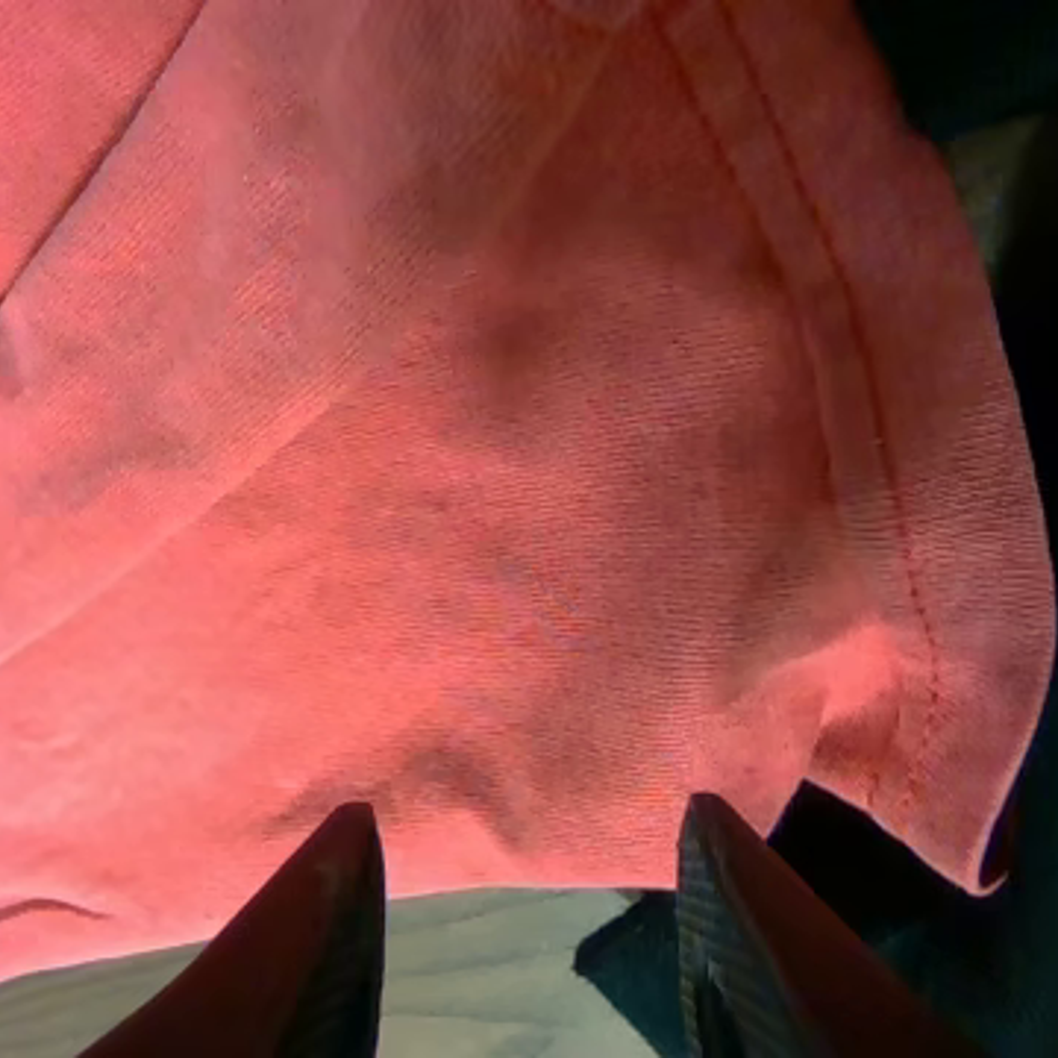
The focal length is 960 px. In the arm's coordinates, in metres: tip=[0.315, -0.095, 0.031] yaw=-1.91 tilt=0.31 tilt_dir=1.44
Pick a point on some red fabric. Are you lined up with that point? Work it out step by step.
Red fabric: pixel (445, 486)
Spot straight below the gripper: (615, 642)
Offset right in the picture: about -0.025 m
Offset up in the picture: about 0.019 m
Picture right, in the arm's axes = (cos(yaw), sin(yaw)) = (cos(-1.91), sin(-1.91)) = (-0.333, -0.943)
Picture up, in the arm's axes = (-sin(yaw), cos(yaw)) = (0.943, -0.333)
Move = offset right * picture right + offset up * picture up = -0.025 * (-0.333, -0.943) + 0.019 * (0.943, -0.333) = (0.026, 0.017) m
New position = tip + move = (0.315, -0.095) + (0.026, 0.017) = (0.341, -0.078) m
Length of the move = sqrt(0.026^2 + 0.017^2) = 0.031 m
Lined up (within 0.02 m)? 0.031 >= 0.02, so no
